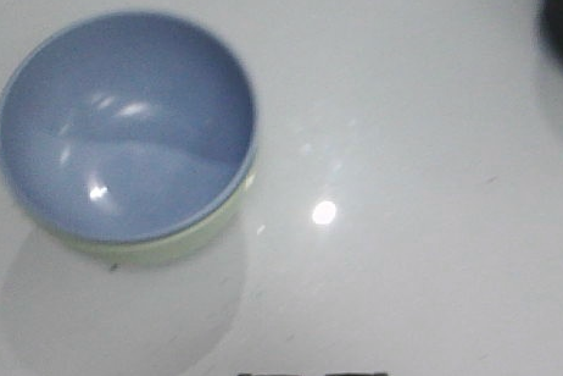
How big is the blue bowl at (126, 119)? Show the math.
Actual span ≈ 13.5 cm
Opposite edges: (3, 173), (251, 90)
Span in pixels = √((251 − 3)² + (173 − 90)²) = 262 px
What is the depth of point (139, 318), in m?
0.344
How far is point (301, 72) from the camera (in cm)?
44.2
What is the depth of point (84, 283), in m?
0.352
